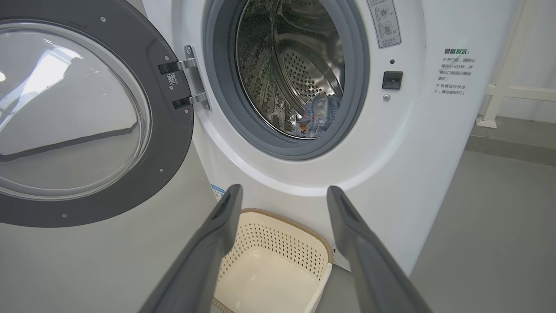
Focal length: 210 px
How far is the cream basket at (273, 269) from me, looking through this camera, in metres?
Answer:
Approximately 0.538 m.
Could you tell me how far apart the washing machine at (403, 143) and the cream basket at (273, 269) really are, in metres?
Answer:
Approximately 0.438 m.
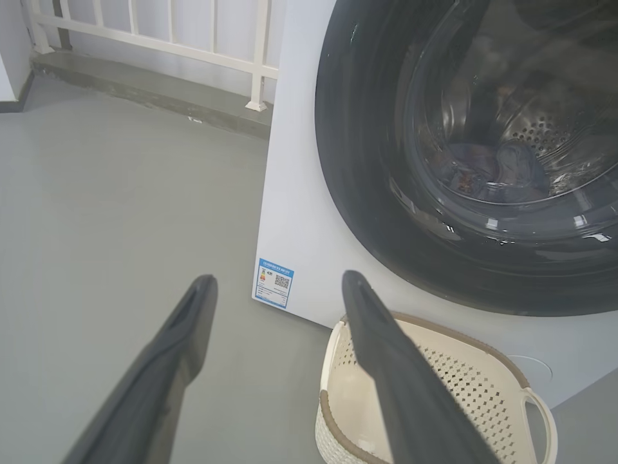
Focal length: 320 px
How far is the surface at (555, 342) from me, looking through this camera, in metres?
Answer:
Approximately 0.464 m.
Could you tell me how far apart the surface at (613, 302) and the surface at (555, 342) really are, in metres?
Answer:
Approximately 0.144 m.
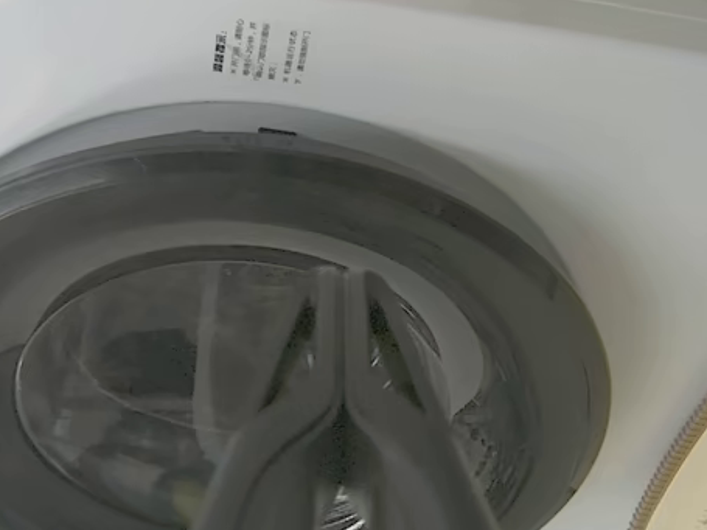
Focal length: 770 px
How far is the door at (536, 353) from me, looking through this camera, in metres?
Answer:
Approximately 0.425 m.
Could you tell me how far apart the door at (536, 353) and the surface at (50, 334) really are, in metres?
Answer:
Approximately 0.281 m.
